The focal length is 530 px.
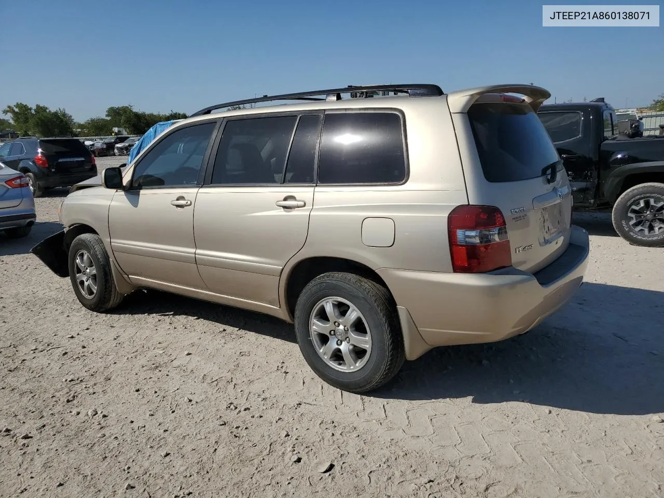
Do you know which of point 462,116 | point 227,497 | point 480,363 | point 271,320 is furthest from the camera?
point 271,320

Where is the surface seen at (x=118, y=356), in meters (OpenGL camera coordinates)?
(-1.67, -0.83, -4.15)

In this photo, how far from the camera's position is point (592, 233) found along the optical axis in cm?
819

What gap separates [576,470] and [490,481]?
44 centimetres

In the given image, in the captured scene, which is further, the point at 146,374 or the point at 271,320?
the point at 271,320

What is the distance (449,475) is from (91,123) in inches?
3155

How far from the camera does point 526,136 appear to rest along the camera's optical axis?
3502 millimetres

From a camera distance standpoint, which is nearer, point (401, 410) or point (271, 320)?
point (401, 410)

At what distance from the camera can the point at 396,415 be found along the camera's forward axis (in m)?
3.16

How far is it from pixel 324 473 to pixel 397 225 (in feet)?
4.47

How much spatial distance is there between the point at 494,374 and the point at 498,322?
87cm

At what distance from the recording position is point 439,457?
108 inches

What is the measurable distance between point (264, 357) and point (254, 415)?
2.77 ft

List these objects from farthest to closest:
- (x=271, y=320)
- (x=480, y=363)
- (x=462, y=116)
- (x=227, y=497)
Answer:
(x=271, y=320)
(x=480, y=363)
(x=462, y=116)
(x=227, y=497)

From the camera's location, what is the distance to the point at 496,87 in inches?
123

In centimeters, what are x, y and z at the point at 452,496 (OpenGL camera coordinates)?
(55, -114, -246)

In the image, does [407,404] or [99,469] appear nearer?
[99,469]

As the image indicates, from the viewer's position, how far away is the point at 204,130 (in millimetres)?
4293

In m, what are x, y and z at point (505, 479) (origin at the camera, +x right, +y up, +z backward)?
(0.83, -1.10, -2.55)

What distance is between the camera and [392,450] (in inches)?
111

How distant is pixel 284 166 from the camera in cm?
366

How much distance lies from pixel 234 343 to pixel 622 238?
573 centimetres

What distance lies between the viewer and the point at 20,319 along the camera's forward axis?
507cm
